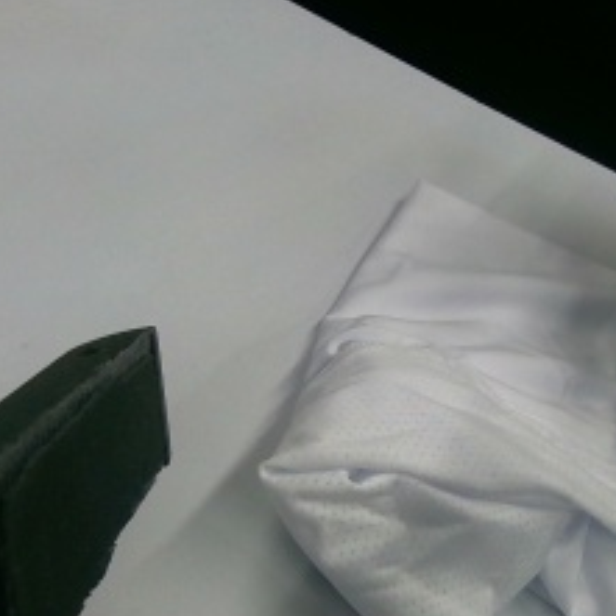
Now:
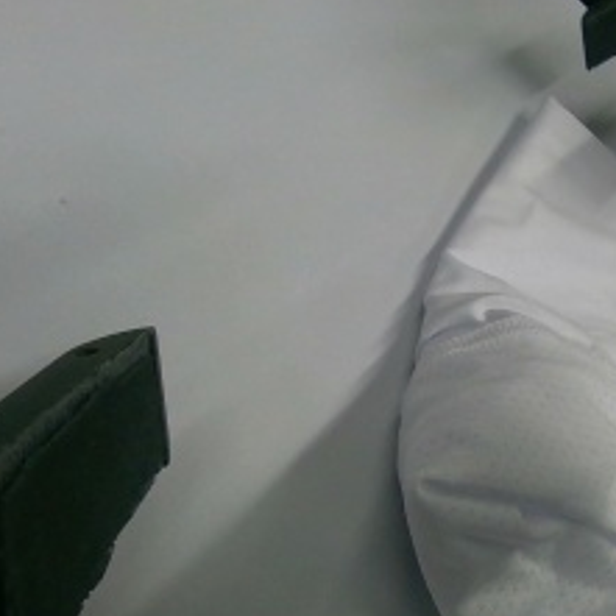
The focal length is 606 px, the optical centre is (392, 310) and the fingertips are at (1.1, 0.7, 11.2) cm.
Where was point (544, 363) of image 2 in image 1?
[376, 371]
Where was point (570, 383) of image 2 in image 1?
[393, 380]
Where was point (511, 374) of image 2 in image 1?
[345, 384]
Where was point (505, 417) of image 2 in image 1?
[336, 413]
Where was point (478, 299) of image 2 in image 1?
[334, 340]
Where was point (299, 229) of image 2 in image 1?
[204, 326]
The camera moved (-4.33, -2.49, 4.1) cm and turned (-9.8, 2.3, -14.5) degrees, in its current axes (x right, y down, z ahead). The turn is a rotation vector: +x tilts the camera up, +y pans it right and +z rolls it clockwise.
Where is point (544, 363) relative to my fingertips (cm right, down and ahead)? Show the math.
Same point in image 1: (376, 371)
Lens distortion: small
Corrected for the turn = (376, 371) rotated by (9.8, -2.3, 14.5) degrees = (350, 259)
Disparity in x = 350 − 544 = -194 px
Pixels from centre = 350 − 392 = -42 px
Depth = (focal length × move right − pixels from centre × move ahead) / disparity = (606 × (-4.33) − (-42) × 4.1) / (-194) = (-2623.98 − (-172.2)) / (-194) = -2451.78 / (-194) = 12.6 cm
Right of the camera = (x − centre x) × depth / focal length = (544 − 392) × 12.6 / 606 = 3.2 cm
Down from the camera = (y − centre y) × depth / focal length = (363 − 310) × 12.6 / 606 = 1.1 cm
From the fingertips = (right, down, depth) − fingertips = (3.2, 1.1, 12.6) − (1.1, 0.7, 11.2) = (2.1, 0.4, 1.4) cm
Is that point where the fingertips would close? maybe
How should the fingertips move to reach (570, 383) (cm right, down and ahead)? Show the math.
Same point in image 1: (393, 380)
Lens distortion: small
Corrected for the turn = (393, 380) rotated by (9.8, -2.3, 14.5) degrees = (364, 272)
Disparity in x = 364 − 570 = -206 px
Pixels from centre = 364 − 392 = -28 px
Depth = (focal length × move right − pixels from centre × move ahead) / disparity = (606 × (-4.33) − (-28) × 4.1) / (-206) = (-2623.98 − (-114.8)) / (-206) = -2509.18 / (-206) = 12.2 cm
Right of the camera = (x − centre x) × depth / focal length = (570 − 392) × 12.2 / 606 = 3.6 cm
Down from the camera = (y − centre y) × depth / focal length = (383 − 310) × 12.2 / 606 = 1.5 cm
From the fingertips = (right, down, depth) − fingertips = (3.6, 1.5, 12.2) − (1.1, 0.7, 11.2) = (2.5, 0.8, 1.0) cm
Is that point where the fingertips would close? maybe
